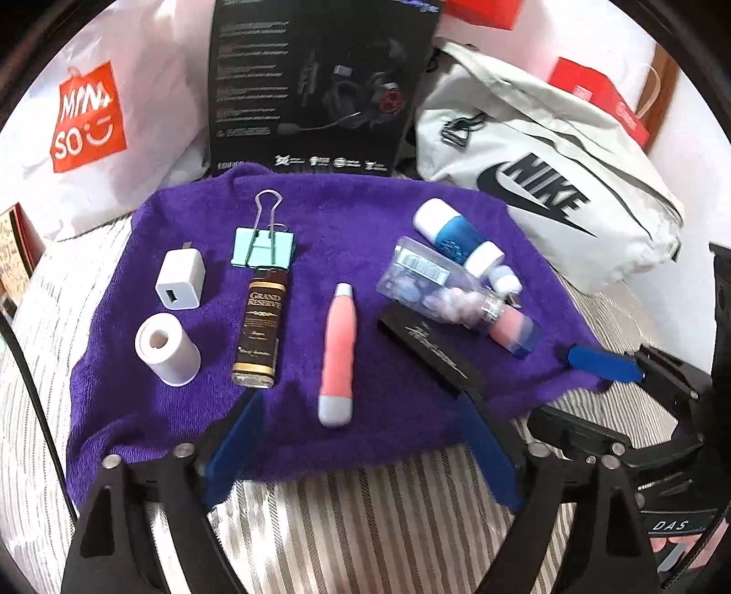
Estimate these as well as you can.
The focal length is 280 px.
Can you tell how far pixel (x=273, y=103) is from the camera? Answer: Close to 20.1 centimeters.
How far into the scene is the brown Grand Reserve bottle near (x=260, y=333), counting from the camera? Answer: The brown Grand Reserve bottle near (x=260, y=333) sits about 14.7 centimeters away.
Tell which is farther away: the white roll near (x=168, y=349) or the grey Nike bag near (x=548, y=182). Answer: The grey Nike bag is farther.
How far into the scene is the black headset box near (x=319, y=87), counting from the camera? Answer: About 19.7 centimeters.
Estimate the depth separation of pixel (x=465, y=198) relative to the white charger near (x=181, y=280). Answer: About 11.4 centimeters further away.
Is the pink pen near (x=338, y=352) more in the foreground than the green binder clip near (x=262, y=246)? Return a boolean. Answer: true
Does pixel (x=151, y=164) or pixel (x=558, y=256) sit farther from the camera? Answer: The more distant is pixel (x=558, y=256).
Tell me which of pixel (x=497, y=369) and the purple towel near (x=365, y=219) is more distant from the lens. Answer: The purple towel near (x=365, y=219) is further away.
